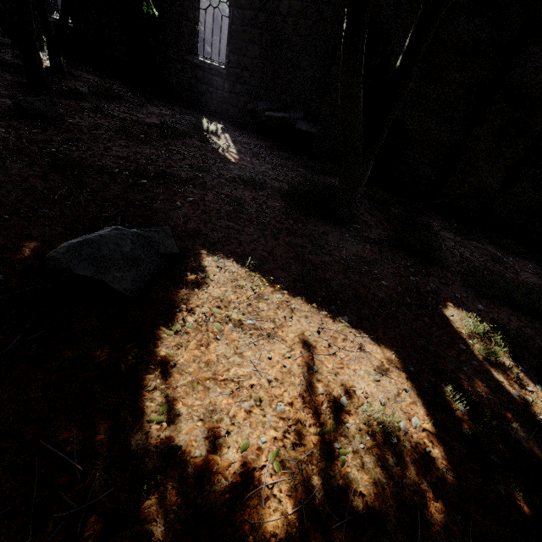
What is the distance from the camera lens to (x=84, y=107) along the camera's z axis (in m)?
7.68

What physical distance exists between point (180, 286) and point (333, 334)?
198 centimetres

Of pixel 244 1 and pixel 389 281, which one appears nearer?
pixel 389 281

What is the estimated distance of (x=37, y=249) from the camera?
10.5ft

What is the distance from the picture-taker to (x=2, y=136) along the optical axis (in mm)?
5066

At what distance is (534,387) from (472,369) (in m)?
0.92

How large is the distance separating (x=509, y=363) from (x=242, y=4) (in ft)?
40.7

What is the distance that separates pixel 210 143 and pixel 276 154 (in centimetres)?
230

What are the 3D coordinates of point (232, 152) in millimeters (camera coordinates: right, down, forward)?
(-1164, -3595, 8188)

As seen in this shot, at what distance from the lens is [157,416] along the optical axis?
2.18m

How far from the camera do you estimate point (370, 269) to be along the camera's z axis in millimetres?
4934

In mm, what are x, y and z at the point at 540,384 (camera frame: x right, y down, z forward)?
(3727, 1562, 3744)

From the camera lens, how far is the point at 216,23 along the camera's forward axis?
91.6 feet

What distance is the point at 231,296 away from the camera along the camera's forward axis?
3447mm

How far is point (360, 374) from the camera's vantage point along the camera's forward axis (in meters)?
3.04

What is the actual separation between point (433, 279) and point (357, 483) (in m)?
4.24

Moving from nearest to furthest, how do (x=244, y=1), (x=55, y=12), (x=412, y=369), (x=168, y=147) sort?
(x=412, y=369) < (x=168, y=147) < (x=244, y=1) < (x=55, y=12)

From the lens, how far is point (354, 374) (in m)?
3.02

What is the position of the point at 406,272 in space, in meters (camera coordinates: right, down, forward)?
(2.60, 0.02, 5.22)

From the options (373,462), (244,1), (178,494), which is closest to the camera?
(178,494)

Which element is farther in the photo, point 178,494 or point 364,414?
point 364,414

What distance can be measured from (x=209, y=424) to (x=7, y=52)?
14.9 metres

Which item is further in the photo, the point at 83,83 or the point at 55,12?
the point at 55,12
